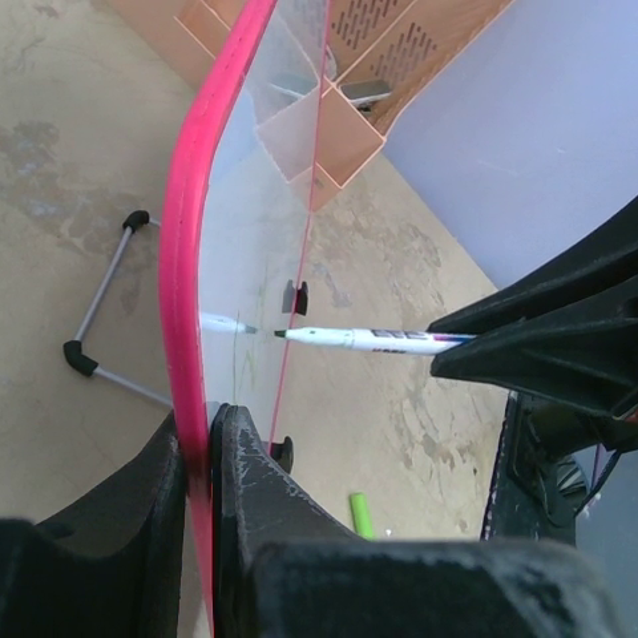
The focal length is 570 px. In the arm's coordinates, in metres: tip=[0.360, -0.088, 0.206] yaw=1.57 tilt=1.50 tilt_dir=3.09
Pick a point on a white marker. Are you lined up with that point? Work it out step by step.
White marker: pixel (404, 342)
Going straight down, the gripper lands at: (1, 577)
Error right in the image ≈ 0.106 m
Error up in the image ≈ 0.076 m
Image right, in the arm's axes = (cos(yaw), sin(yaw)) = (cos(1.57), sin(1.57)) = (0.001, 1.000)
Image up, in the arm's axes = (-sin(yaw), cos(yaw)) = (-1.000, 0.001)
Move = error right × image right + error up × image up = 0.106 × (0.001, 1.000) + 0.076 × (-1.000, 0.001) = (-0.076, 0.106) m
New position = tip + move = (0.360, -0.088) + (-0.076, 0.106) = (0.284, 0.018) m
Distance to move = √((-0.076)² + 0.106²) = 0.130 m
Lined up (within 0.02 m)? 0.130 ≥ 0.02, so no
